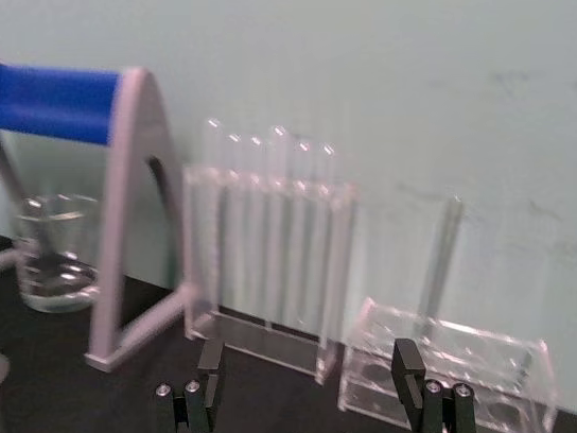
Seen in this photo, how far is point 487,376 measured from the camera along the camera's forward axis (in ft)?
1.243

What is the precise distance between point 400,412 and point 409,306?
10.2 centimetres

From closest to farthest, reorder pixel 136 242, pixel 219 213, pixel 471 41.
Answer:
pixel 471 41 → pixel 219 213 → pixel 136 242

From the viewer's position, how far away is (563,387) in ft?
1.224

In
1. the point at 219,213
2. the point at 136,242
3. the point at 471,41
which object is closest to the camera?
the point at 471,41

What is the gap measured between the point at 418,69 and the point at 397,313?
8.99 inches

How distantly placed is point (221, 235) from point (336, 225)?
0.149 m

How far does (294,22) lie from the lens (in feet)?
1.266

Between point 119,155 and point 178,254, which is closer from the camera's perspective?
point 119,155

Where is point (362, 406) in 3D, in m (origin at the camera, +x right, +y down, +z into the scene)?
(0.064, 0.166, 0.361)

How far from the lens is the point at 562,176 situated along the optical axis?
1.079ft

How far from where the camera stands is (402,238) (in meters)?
0.399

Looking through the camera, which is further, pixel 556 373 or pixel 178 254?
pixel 178 254

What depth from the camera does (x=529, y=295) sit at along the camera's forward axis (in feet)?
1.194

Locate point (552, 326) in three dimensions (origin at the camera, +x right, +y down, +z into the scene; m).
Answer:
(0.232, 0.097, 0.364)

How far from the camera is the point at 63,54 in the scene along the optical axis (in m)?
0.517

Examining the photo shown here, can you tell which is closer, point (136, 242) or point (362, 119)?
point (362, 119)

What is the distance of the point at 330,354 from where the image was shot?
41.7 cm

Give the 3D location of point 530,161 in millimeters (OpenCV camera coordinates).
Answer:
(196, -44, 335)

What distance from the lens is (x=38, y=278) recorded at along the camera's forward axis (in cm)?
45.9

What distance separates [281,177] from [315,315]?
16.8cm

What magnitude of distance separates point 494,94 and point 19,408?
1.517 ft

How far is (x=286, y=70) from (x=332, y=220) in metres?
0.154
